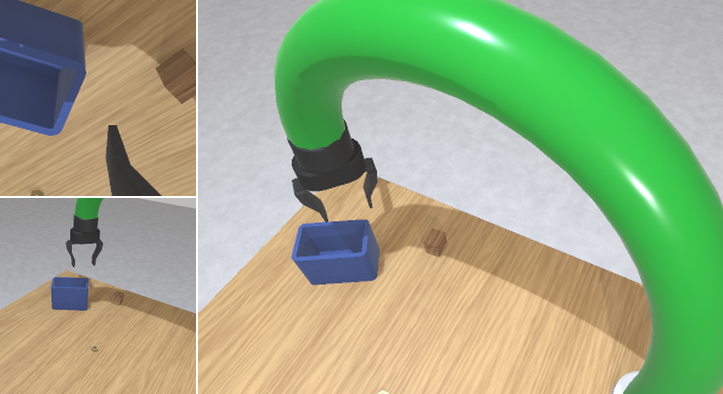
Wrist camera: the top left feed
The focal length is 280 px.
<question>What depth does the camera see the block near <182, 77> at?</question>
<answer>About 25.5 centimeters from the camera.</answer>
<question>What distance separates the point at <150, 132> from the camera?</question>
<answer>It's about 33.8 centimeters away.</answer>
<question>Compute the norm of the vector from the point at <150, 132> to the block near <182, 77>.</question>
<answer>Looks like 10.2 centimeters.</answer>
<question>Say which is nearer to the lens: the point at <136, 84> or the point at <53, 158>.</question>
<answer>It's the point at <136, 84>.</answer>
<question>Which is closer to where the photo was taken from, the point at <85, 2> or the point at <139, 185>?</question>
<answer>Pretty sure it's the point at <139, 185>.</answer>
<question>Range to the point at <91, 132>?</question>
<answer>About 33.3 centimeters.</answer>
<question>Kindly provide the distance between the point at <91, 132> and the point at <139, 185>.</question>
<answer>About 21.8 centimeters, straight-line.</answer>
